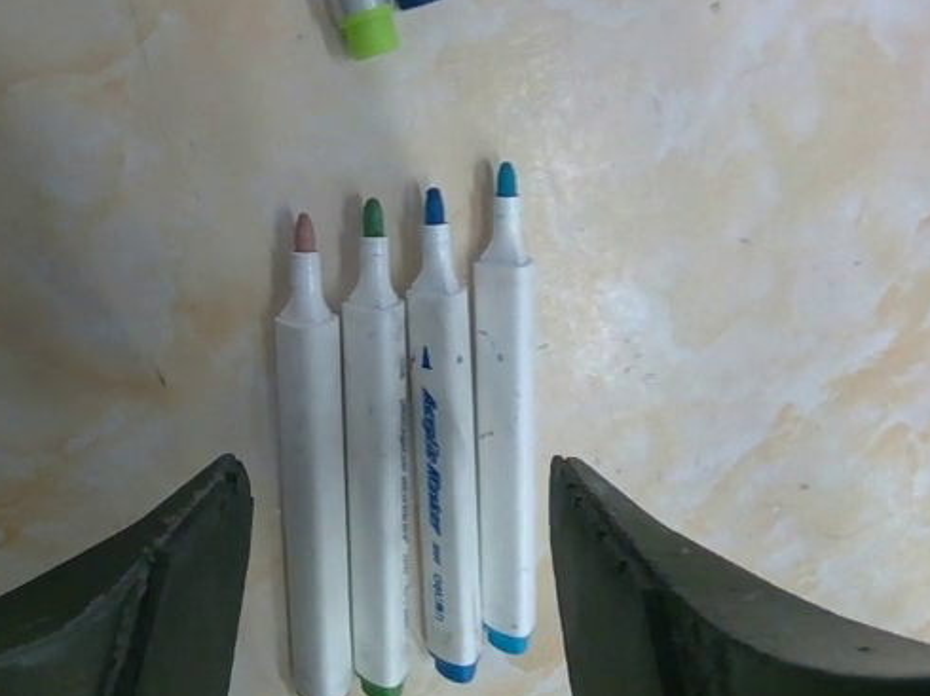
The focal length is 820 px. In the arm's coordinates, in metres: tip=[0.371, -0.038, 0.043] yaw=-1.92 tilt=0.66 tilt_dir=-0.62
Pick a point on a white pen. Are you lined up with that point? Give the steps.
White pen: pixel (502, 279)
Spot straight below the gripper: (381, 447)
Gap right in the image ≈ 0.025 m
Gap up in the image ≈ 0.034 m
Image right, in the arm's axes = (cos(yaw), sin(yaw)) = (cos(-1.92), sin(-1.92)) = (-0.342, -0.940)
Image up, in the arm's axes = (-sin(yaw), cos(yaw)) = (0.940, -0.342)
Move = gap right * image right + gap up * image up = 0.025 * (-0.342, -0.940) + 0.034 * (0.940, -0.342) = (0.023, -0.035) m
Goal = tip + move = (0.371, -0.038) + (0.023, -0.035) = (0.394, -0.073) m
Distance to move = sqrt(0.023^2 + (-0.035)^2) = 0.042 m
Lined up (within 0.02 m)? 0.042 >= 0.02, so no
